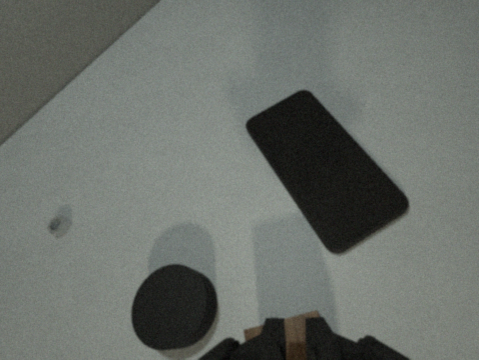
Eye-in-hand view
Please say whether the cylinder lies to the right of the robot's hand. No.
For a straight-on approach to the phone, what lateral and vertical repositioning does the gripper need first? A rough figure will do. 4 cm right; 8 cm up.
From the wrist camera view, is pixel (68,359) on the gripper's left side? Yes.
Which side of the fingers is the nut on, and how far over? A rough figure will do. 22 cm left.
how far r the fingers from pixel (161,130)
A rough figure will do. 26 cm.
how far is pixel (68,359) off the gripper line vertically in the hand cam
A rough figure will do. 7 cm down.
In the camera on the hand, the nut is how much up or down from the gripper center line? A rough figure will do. 3 cm up.
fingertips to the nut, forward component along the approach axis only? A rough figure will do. 14 cm.
